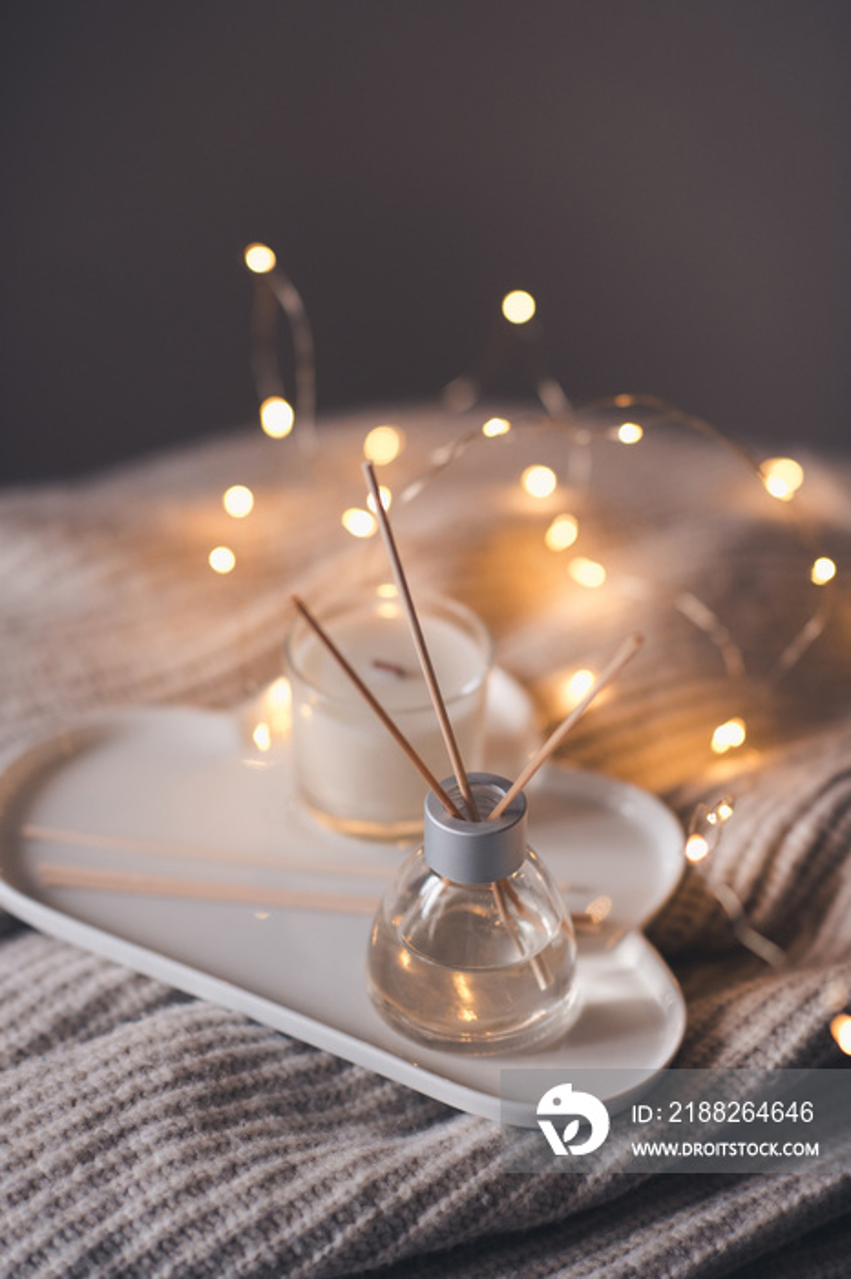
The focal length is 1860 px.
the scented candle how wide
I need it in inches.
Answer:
2.8 inches
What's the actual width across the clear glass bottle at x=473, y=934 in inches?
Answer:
2.4 inches
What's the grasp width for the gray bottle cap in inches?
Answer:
1.3 inches
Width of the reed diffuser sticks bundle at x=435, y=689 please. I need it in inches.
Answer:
3.9 inches
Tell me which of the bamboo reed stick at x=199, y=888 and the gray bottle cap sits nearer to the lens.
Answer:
The gray bottle cap
